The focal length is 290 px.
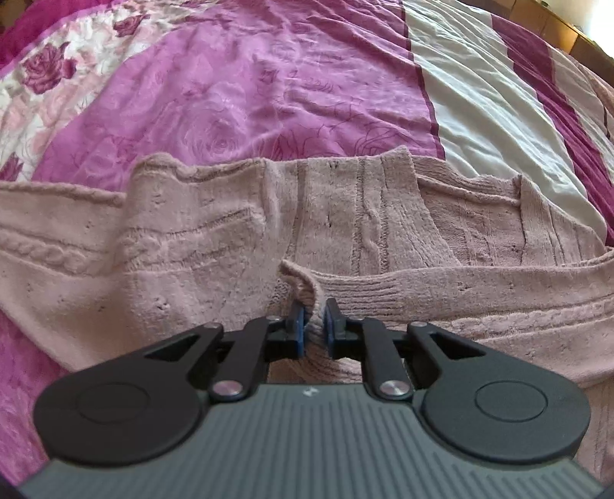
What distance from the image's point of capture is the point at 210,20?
38.8 cm

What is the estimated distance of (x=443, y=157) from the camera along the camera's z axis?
0.829 feet

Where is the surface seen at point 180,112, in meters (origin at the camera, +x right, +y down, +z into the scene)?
(-0.130, -0.124, 0.243)

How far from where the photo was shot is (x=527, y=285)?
7.54 inches

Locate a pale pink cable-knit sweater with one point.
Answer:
[365, 214]

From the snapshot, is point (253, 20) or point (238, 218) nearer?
point (238, 218)

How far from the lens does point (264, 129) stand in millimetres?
245

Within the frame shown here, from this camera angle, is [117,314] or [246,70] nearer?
[117,314]

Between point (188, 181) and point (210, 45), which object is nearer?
point (188, 181)

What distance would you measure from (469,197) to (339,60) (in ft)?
0.831

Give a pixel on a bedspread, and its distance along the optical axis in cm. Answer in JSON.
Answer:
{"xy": [268, 77], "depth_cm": 29.0}

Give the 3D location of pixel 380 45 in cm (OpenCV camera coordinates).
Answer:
(10.8, -30.1, 36.4)

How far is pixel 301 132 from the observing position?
0.246 meters

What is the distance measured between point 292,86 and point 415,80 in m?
0.176

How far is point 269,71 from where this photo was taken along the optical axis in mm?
296

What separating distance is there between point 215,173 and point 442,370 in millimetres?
202

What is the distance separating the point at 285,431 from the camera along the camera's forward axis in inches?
1.85

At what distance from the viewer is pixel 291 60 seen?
12.64 inches

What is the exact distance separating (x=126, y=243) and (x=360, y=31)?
45.2 centimetres
